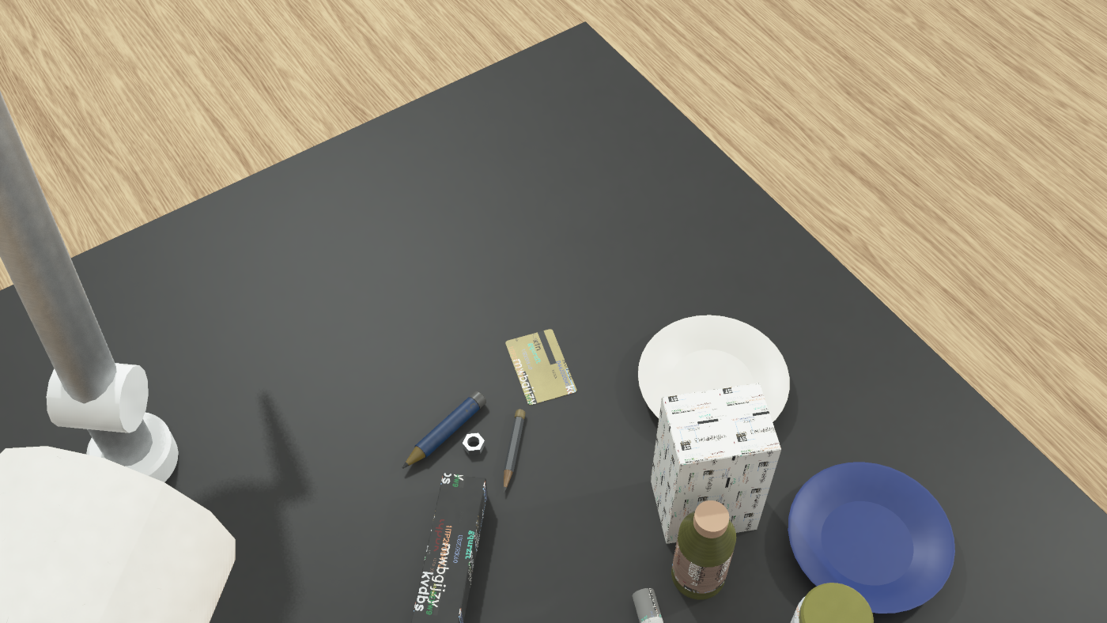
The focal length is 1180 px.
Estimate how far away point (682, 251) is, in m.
1.36
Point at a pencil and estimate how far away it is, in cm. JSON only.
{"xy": [513, 447], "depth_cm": 119.7}
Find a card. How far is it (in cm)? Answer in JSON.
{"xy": [540, 367], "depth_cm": 126.5}
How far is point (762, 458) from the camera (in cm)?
103.3
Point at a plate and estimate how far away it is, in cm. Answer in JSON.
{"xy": [712, 361], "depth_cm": 126.5}
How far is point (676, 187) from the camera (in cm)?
141.8
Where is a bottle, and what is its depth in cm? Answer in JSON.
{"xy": [704, 551], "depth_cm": 103.8}
